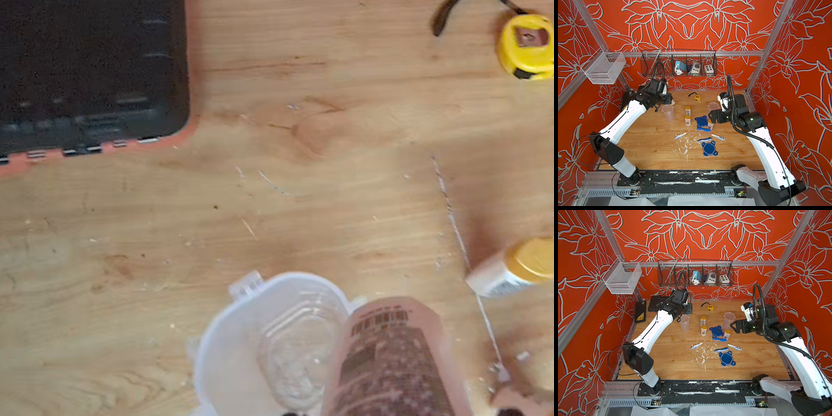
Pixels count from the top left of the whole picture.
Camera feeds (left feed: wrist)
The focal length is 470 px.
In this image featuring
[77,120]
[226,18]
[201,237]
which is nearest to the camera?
[77,120]

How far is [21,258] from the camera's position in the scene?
40.1 cm

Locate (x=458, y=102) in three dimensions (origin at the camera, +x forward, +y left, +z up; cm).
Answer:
(39.0, -16.2, 9.0)

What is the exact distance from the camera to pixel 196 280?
381mm

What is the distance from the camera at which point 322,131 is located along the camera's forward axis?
39.9 cm

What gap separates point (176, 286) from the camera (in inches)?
15.05

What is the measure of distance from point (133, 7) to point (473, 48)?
28.4 centimetres

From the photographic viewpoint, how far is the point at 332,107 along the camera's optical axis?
40.3cm

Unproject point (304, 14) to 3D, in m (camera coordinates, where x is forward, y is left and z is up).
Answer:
(0.428, -0.028, 0.168)

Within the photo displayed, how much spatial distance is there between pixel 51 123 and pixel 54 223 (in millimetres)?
78

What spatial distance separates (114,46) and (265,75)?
11.2 centimetres

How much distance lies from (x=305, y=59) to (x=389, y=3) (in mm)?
97

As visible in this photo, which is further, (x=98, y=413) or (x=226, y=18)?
(x=226, y=18)

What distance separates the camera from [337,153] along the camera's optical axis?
392mm

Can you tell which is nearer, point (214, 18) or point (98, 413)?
point (98, 413)

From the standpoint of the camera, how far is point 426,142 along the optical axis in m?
0.385

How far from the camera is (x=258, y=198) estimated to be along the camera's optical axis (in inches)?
15.41
